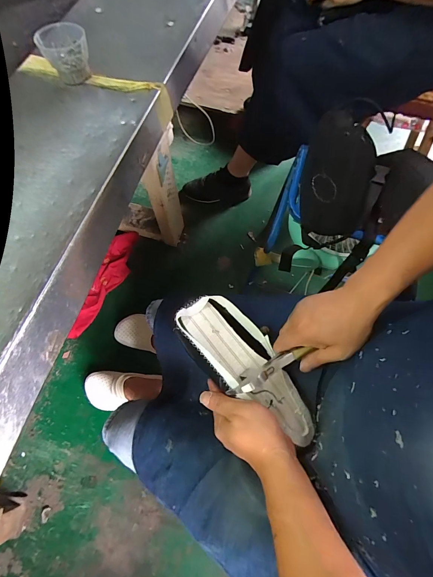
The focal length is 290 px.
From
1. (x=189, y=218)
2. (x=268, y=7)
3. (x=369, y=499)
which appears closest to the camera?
(x=369, y=499)

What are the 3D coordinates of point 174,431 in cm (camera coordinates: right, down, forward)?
(-6.0, 20.6, 42.5)

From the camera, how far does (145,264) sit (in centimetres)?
108.8

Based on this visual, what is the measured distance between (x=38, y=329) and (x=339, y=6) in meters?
0.906

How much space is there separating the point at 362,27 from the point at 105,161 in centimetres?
69.5

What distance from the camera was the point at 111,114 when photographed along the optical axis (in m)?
0.404

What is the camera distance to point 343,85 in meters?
0.751

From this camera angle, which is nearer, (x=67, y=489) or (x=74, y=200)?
(x=74, y=200)

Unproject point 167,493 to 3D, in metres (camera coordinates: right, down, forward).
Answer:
(-0.064, 0.269, 0.386)

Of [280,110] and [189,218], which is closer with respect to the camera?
[280,110]

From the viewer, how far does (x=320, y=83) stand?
2.526 feet

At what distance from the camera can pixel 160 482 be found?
0.395 meters

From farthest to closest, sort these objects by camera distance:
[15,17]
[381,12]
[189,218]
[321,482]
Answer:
[189,218]
[381,12]
[15,17]
[321,482]

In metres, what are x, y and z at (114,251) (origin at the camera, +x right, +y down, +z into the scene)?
(-0.372, -0.135, 1.075)

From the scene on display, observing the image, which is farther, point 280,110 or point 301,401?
point 280,110

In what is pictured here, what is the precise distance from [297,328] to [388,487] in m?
0.172

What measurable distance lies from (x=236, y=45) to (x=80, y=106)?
4.449 ft

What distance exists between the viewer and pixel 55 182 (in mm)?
369

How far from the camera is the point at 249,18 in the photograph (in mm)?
1462

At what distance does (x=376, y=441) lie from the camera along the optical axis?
0.849 ft

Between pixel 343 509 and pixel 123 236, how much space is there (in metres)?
0.993

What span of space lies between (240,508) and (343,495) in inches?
4.99

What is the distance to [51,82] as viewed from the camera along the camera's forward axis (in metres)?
0.432
